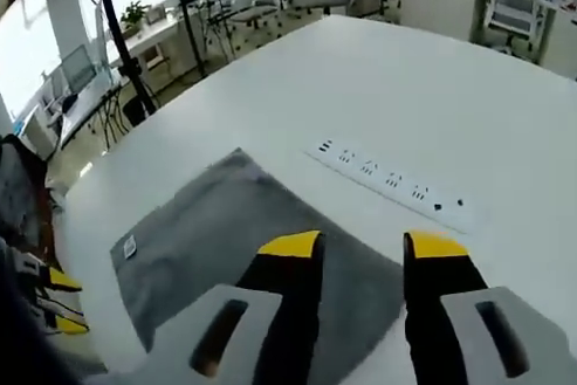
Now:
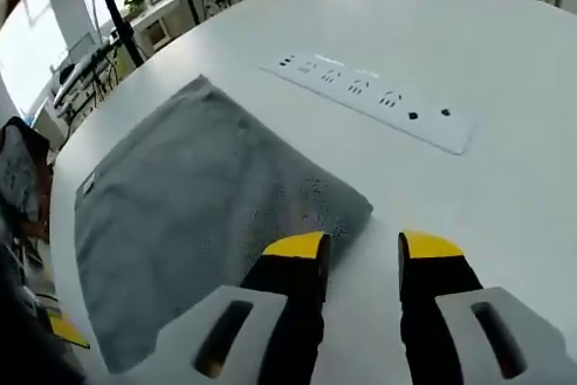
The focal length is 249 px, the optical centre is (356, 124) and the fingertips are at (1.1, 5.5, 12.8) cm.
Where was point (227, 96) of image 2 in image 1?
[273, 179]
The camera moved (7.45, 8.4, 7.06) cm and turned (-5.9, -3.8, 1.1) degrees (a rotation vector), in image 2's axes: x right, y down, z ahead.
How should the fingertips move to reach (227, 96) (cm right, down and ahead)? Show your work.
In image 1: (273, 179)
Lens distortion: too large to triangulate
Depth: about 28.4 cm
Right of the camera: about -16.3 cm
Down from the camera: about -3.5 cm
Offset = (right, down, depth) - fingertips = (-16.3, -3.5, 28.4) - (1.1, 5.5, 12.8) = (-17.4, -9.0, 15.6) cm
Between the fingers? no
